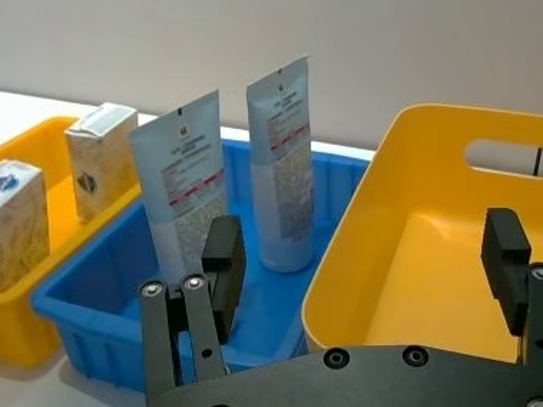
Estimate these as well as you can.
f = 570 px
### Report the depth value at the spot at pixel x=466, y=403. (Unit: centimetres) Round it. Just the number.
11

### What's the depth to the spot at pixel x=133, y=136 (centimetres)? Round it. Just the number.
32

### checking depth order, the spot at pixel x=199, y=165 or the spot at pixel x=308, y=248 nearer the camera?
spot at pixel x=199, y=165

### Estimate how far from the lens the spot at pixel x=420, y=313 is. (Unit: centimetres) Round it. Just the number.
36

